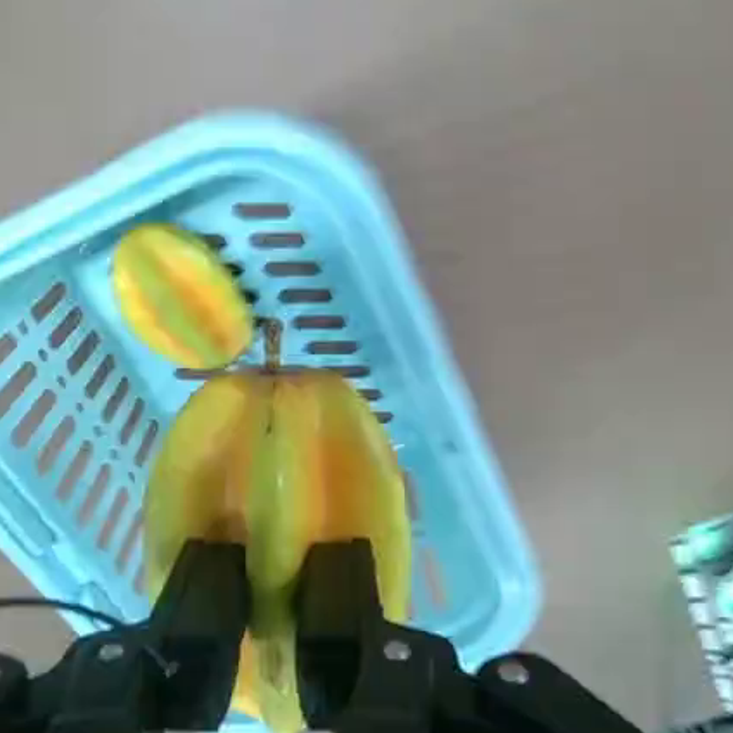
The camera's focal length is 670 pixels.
Figure out the length of the fruit at (178, 294). Report lengths in centimeters. Return JSON. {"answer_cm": 10}
What's the grasp width for the fruit at (178, 294) (centimeters)? Return JSON. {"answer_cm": 7}
